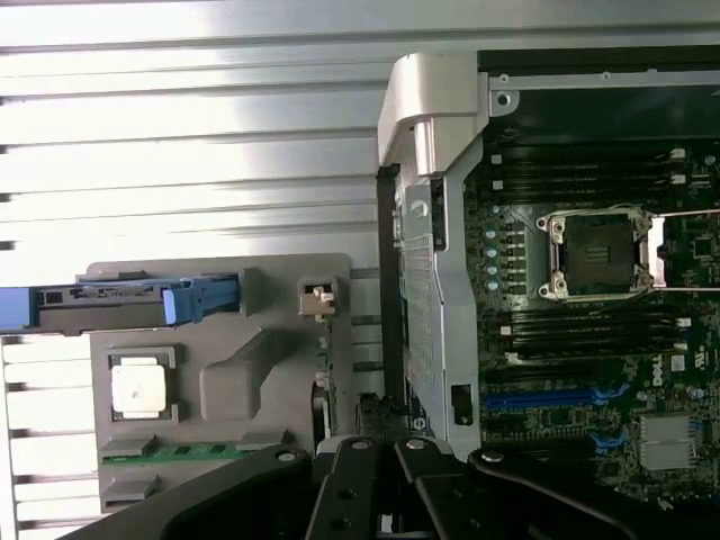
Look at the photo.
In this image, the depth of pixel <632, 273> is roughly 36.2 cm.
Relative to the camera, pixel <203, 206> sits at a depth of 37.3 cm.
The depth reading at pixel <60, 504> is 37.5 cm.
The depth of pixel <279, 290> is 37.1 cm.
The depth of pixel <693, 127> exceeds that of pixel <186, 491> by 24.4 cm.
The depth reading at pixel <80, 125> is 36.7 cm.
